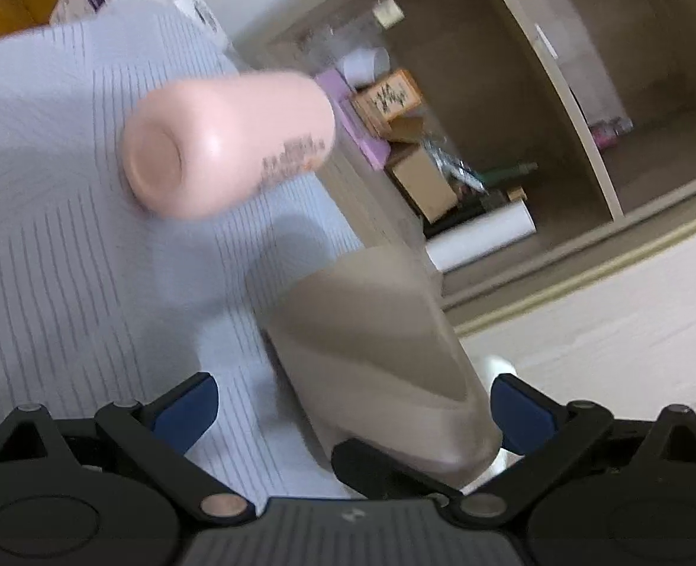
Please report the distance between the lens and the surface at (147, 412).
approximately 10.1 cm
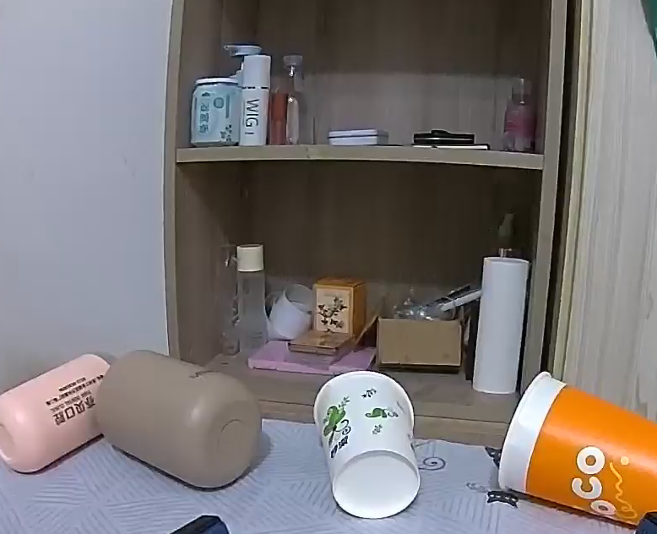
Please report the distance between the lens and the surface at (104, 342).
approximately 129.7 cm
